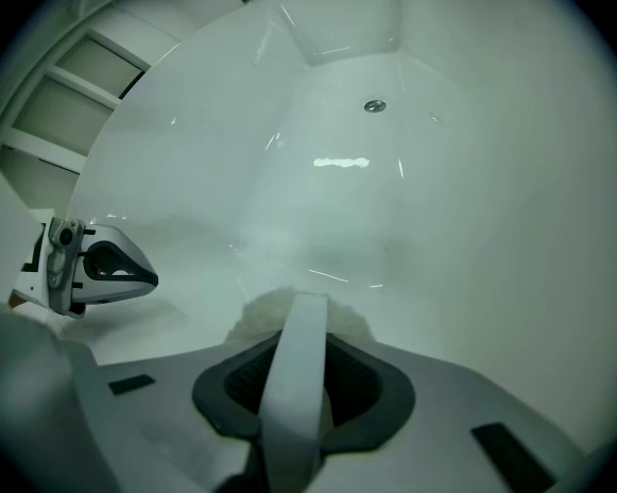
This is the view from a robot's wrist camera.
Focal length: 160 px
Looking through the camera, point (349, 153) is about 37.0 cm away.
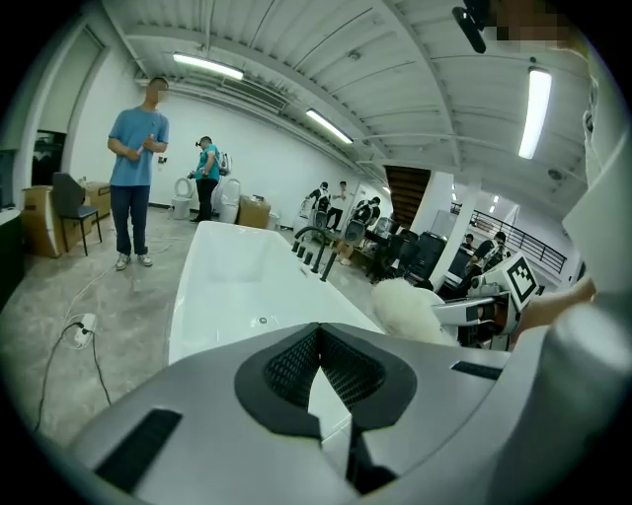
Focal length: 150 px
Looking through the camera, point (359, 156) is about 387.7 cm away.
